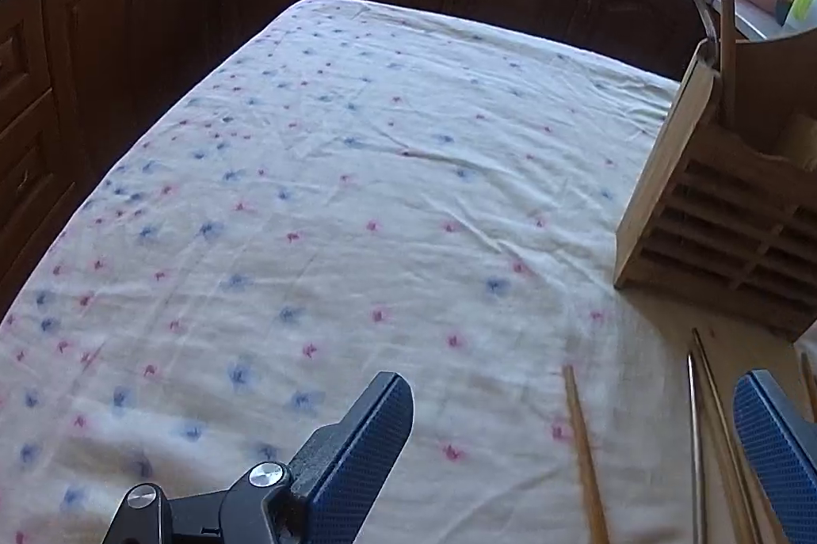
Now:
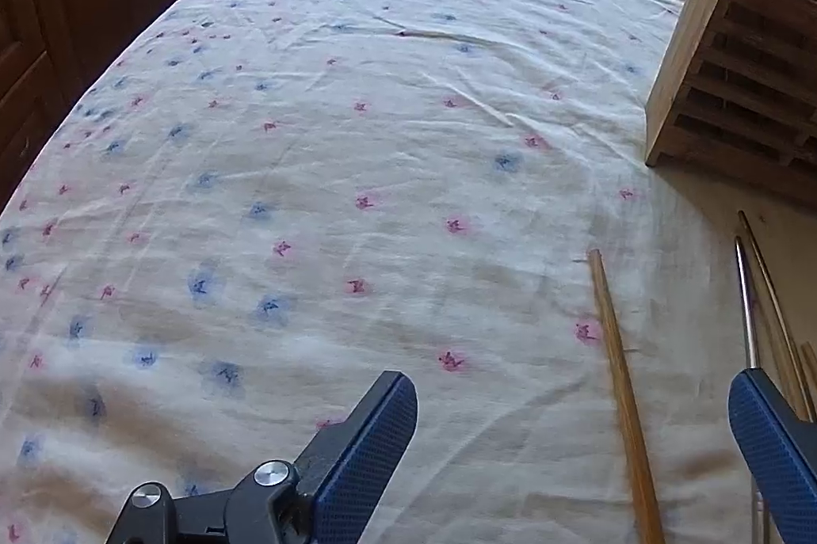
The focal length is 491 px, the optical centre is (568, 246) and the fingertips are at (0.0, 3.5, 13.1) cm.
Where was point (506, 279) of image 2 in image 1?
[495, 388]
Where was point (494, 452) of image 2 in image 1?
[485, 524]
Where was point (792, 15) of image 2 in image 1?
[743, 168]
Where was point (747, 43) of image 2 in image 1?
[704, 191]
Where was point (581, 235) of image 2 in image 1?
[557, 352]
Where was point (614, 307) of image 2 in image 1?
[583, 412]
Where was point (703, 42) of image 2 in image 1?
[666, 190]
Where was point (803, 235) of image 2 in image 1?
[749, 346]
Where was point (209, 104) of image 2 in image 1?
[236, 206]
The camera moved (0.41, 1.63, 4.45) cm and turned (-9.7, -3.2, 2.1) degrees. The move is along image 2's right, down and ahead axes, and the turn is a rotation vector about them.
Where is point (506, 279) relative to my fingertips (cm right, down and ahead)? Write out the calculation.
Match in image 1: (495, 388)
Lens distortion: too large to triangulate
Depth ≈ 18.1 cm
Right of the camera = (x − centre x) × depth / focal length = (506 − 568) × 18.1 / 491 = -2.3 cm
Down from the camera = (y − centre y) × depth / focal length = (279 − 246) × 18.1 / 491 = 1.2 cm
Offset = (right, down, depth) − fingertips = (-2.3, 1.2, 18.1) − (0.0, 3.5, 13.1) = (-2.3, -2.3, 5.0) cm
Between the fingers? no
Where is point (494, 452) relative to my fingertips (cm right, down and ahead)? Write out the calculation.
Match in image 1: (485, 524)
Lens distortion: too large to triangulate
Depth ≈ 14.1 cm
Right of the camera ≈ -2.3 cm
Down from the camera ≈ 6.4 cm
Offset = (right, down, depth) − fingertips = (-2.3, 6.4, 14.1) − (0.0, 3.5, 13.1) = (-2.3, 2.9, 1.0) cm
Between the fingers? no
